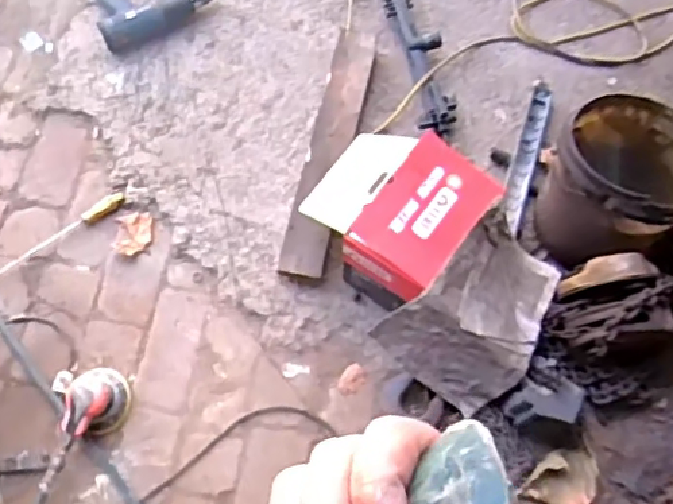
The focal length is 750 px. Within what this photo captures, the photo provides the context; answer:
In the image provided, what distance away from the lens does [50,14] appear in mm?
1691

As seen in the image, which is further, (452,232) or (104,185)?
(104,185)

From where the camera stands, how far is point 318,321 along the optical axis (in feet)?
4.736

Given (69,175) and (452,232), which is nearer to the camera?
(452,232)

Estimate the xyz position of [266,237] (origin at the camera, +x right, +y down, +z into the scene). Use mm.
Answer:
(-139, -28, 1486)

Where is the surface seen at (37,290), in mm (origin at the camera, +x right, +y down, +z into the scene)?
(-582, 74, 1461)

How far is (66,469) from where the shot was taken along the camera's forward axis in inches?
53.35

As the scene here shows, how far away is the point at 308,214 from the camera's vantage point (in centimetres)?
138.4

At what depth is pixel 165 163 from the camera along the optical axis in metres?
1.545

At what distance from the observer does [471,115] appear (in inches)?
62.33

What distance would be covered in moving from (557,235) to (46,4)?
1239 millimetres

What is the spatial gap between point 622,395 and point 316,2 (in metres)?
1.054

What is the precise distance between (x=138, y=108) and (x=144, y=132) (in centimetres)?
6.1

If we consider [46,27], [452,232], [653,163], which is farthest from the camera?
[46,27]

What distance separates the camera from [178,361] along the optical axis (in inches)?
56.34

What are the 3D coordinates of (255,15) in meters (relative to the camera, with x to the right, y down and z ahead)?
(-0.183, -0.535, 1.678)

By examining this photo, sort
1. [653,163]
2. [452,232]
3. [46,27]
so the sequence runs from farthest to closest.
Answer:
[46,27], [653,163], [452,232]

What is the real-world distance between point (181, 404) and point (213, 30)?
81.0cm

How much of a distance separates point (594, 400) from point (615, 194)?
393 millimetres

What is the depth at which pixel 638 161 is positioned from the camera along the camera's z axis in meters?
1.437

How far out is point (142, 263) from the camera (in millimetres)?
1468

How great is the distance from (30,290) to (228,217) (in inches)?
16.09
